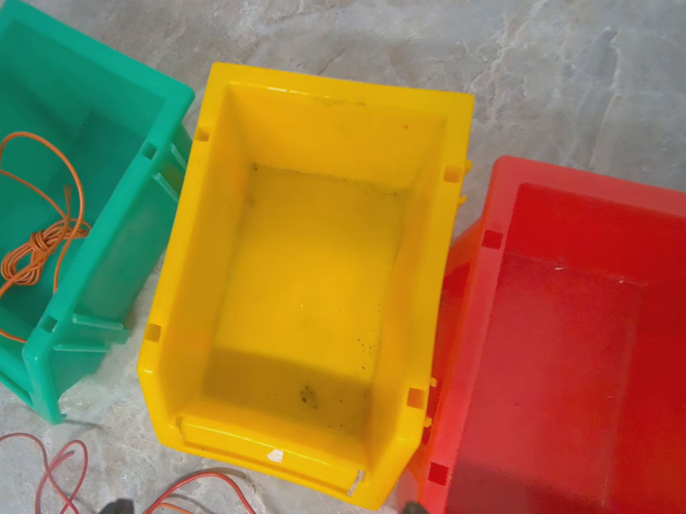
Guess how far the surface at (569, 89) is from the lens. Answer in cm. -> 29.1 centimeters.
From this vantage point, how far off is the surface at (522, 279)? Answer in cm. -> 25.9 centimeters.
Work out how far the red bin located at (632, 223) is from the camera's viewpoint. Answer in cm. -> 20.1 centimeters.
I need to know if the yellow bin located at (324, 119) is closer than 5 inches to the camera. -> No.
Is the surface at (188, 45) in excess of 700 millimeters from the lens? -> No.
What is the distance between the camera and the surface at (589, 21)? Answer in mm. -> 301 millimeters.
